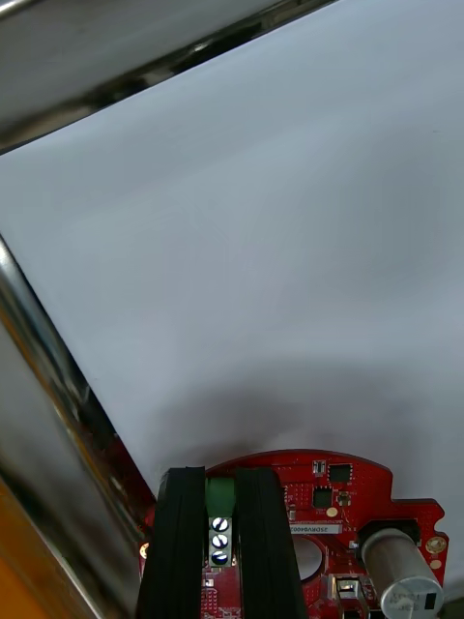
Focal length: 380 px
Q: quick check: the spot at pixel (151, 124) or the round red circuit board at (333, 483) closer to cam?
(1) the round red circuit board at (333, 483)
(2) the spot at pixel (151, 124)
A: 2
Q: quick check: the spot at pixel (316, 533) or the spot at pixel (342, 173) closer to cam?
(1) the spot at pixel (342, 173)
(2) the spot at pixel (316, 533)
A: 1
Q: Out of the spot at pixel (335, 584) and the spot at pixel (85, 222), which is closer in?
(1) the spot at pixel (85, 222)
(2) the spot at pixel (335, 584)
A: 1
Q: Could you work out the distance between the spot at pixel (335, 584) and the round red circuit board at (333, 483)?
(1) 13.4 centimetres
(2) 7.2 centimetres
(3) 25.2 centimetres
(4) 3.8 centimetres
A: 4
